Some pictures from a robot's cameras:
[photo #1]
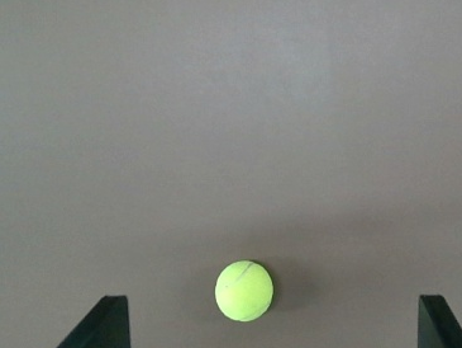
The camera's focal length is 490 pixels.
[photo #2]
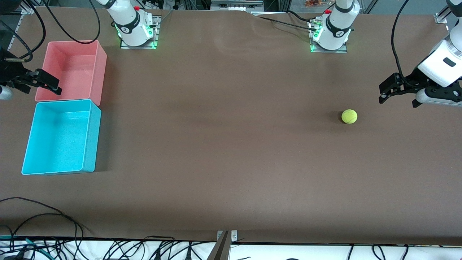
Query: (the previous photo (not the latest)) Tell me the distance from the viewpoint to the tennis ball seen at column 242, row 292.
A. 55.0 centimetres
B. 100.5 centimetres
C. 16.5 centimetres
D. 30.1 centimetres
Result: A.
